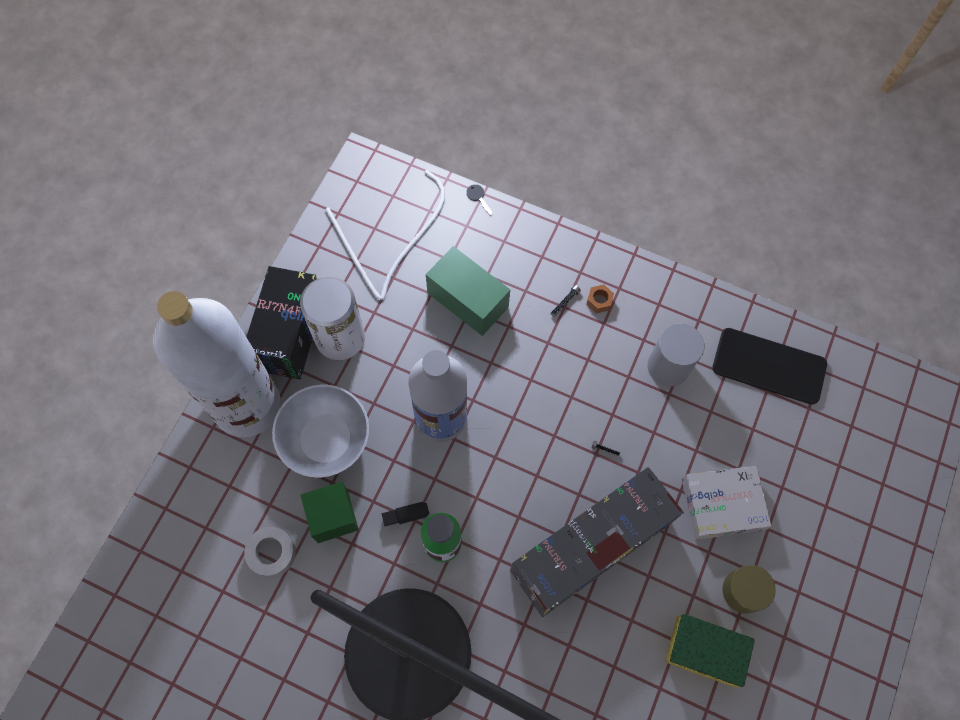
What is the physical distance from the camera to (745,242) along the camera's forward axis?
2229 mm

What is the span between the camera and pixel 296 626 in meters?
1.064

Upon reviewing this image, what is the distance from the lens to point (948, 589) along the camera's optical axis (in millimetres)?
1935

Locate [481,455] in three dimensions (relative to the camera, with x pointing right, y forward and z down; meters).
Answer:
(0.002, 1.140, 0.121)

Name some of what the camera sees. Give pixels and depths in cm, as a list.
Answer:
- bottle (439, 396): 100.5 cm
- key (477, 196): 127.1 cm

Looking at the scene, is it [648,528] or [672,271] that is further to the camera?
[672,271]

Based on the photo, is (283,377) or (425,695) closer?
(425,695)

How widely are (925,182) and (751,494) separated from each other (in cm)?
157.1

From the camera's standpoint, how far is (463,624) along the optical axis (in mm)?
1053

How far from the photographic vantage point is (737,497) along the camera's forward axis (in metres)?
1.097

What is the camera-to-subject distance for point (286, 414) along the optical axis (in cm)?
112.8

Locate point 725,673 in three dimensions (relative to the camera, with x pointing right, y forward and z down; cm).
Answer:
(27.9, 102.0, 35.6)

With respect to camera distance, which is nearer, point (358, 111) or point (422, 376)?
point (422, 376)

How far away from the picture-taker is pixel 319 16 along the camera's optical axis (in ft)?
8.075

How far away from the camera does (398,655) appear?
1036 millimetres

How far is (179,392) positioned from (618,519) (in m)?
1.340

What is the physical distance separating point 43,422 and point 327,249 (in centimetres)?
115.7

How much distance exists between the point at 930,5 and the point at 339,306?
87.13 inches
